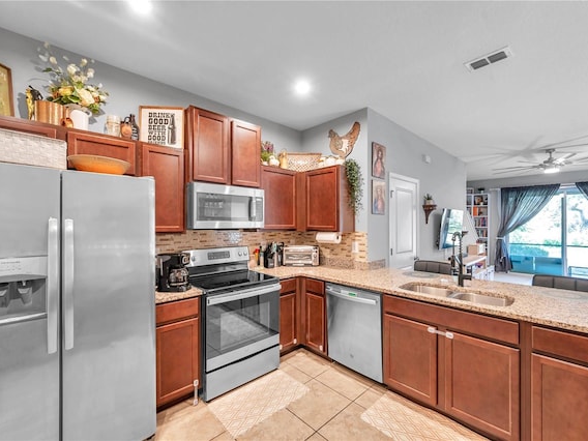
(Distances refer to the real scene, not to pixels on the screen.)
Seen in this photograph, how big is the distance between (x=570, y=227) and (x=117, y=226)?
31.5ft

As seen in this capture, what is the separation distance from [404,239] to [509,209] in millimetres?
5885

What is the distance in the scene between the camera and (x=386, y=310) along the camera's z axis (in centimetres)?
230

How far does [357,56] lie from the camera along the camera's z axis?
2212mm

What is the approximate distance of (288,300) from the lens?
2874 millimetres

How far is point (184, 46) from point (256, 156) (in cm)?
114

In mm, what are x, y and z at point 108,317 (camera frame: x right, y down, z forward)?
(-1115, 581, 1621)

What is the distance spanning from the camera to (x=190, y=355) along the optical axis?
215 centimetres

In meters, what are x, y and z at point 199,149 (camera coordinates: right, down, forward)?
(-0.88, -0.66, 2.50)

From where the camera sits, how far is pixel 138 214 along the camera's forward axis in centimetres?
174

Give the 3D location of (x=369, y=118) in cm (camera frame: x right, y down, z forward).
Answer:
(90, -122, 319)

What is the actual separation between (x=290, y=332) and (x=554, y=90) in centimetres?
371

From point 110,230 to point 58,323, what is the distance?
0.55m

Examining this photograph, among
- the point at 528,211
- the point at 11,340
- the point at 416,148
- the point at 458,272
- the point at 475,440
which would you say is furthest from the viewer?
the point at 528,211

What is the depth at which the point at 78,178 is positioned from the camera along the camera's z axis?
1540mm

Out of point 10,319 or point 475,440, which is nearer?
point 10,319

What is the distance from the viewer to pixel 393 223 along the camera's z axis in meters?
3.59

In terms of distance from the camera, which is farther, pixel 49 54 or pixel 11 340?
pixel 49 54

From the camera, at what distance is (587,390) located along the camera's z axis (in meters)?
1.41

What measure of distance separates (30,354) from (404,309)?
2394 mm

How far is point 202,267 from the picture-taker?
8.91 ft

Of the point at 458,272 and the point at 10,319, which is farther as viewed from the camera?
the point at 458,272

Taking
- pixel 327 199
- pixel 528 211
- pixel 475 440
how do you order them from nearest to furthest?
1. pixel 475 440
2. pixel 327 199
3. pixel 528 211
